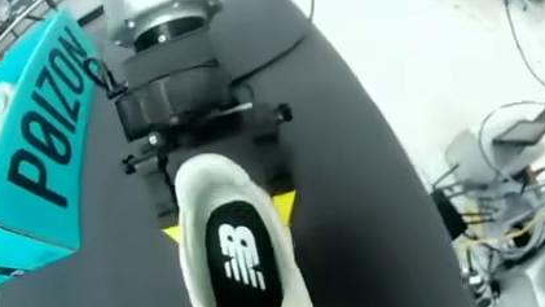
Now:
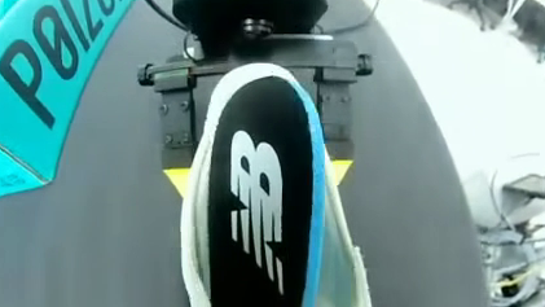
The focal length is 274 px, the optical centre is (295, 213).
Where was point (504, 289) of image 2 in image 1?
[515, 239]
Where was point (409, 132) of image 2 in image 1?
[357, 135]
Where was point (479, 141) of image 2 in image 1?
[464, 98]
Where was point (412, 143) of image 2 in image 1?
[361, 144]
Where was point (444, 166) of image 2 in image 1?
[395, 156]
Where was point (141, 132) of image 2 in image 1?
[139, 193]
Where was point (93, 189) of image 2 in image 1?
[114, 247]
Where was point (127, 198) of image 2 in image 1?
[142, 248]
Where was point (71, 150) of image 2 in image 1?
[87, 219]
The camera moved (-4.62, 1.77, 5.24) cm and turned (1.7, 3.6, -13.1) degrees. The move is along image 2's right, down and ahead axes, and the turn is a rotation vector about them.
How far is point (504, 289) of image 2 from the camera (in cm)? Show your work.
Same point in image 1: (515, 239)
Lens distortion: too large to triangulate
Depth by eye ~ 79.9 cm
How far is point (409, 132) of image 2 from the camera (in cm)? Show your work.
Same point in image 1: (357, 135)
Lens distortion: too large to triangulate
Depth by eye ~ 25.2 cm
